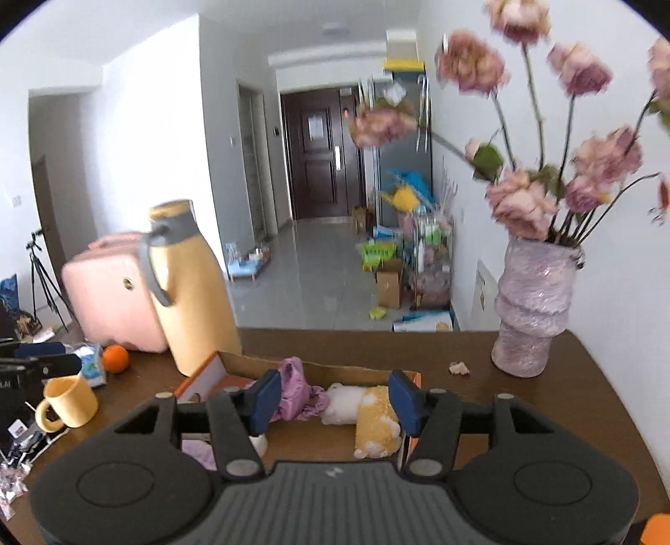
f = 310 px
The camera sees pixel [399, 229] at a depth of 9 feet.
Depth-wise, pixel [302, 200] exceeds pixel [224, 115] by 7 feet.
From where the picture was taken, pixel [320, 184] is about 15 feet away.
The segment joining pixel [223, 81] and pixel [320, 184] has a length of 8 feet.
